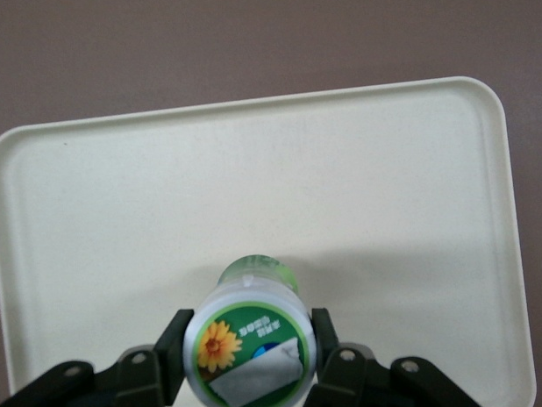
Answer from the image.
green gum in view - Yes
estimated depth of the cream-beige tray at (385,196) - 0.262 metres
